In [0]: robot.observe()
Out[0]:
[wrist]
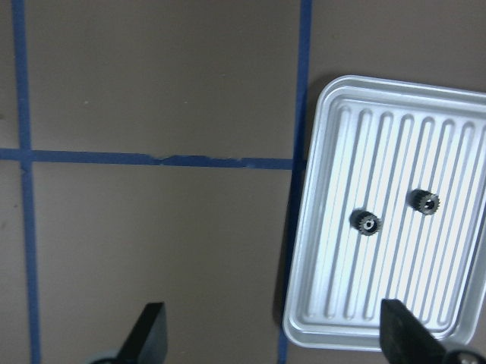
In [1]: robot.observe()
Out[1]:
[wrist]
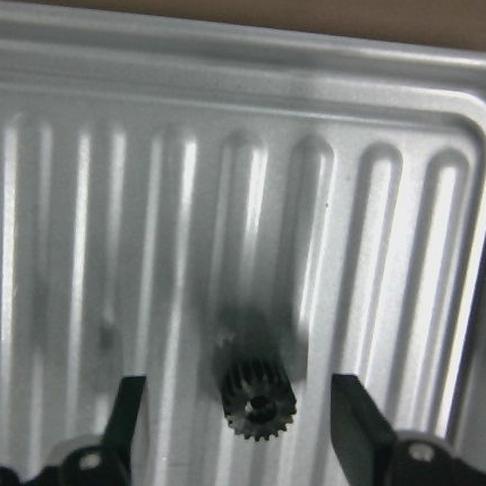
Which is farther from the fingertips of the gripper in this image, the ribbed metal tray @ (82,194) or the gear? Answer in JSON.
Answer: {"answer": "ribbed metal tray"}
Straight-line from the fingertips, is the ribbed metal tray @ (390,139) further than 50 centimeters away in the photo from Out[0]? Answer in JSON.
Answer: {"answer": false}
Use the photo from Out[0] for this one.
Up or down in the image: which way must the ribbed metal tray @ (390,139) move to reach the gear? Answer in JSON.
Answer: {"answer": "down"}
